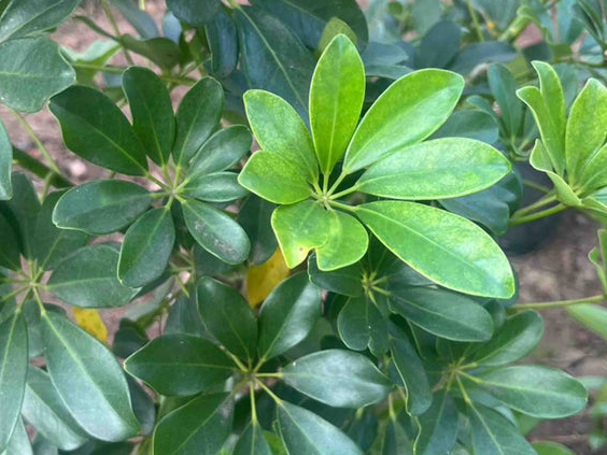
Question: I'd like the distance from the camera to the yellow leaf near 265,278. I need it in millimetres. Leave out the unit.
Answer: 644

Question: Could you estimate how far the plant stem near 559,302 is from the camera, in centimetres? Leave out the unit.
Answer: 59.9

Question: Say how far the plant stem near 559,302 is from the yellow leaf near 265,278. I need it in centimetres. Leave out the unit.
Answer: 20.6

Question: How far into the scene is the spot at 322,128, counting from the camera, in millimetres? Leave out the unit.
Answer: 450

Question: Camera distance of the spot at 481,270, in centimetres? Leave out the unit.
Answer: 40.0

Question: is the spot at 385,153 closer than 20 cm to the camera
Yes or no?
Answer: no

